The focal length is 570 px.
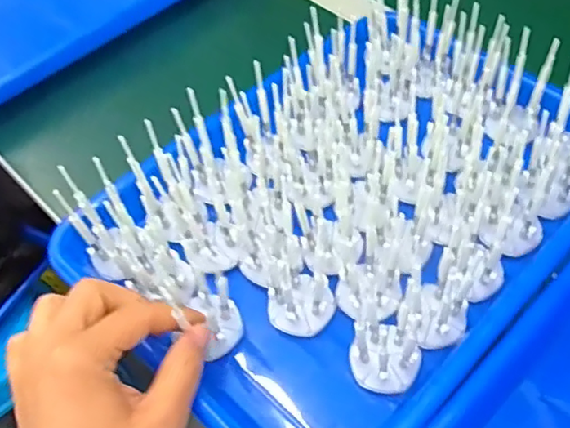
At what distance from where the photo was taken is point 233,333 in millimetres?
330

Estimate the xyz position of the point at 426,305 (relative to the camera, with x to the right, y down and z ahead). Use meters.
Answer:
(0.083, 0.053, 0.324)

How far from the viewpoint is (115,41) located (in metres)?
0.538

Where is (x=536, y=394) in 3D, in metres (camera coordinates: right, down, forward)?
(0.139, 0.099, 0.295)

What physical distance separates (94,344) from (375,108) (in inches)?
10.30

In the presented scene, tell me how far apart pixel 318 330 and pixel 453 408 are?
0.089 meters

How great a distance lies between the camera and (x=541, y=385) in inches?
11.72

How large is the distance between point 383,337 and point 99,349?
14.6 centimetres

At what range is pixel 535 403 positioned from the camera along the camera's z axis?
11.58 inches

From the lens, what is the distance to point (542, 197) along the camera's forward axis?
35.6 cm

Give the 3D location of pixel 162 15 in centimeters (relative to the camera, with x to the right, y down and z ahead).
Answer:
(-10.9, -18.2, 55.9)

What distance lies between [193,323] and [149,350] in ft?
0.109

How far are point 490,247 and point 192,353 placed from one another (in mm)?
186

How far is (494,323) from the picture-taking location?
29.8 centimetres

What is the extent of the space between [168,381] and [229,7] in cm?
41.5

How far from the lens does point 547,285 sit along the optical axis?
0.307m

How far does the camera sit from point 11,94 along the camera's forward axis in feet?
1.628

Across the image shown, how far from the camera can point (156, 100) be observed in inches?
22.08
